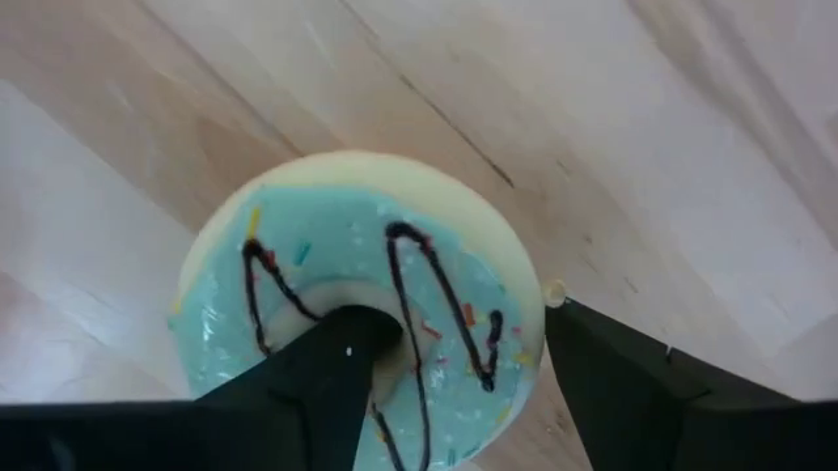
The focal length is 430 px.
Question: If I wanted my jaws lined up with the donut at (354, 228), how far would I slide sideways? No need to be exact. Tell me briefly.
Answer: Roughly 1 inch left.

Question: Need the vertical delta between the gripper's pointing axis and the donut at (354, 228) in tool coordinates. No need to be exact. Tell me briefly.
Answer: Jog 1 inch up.

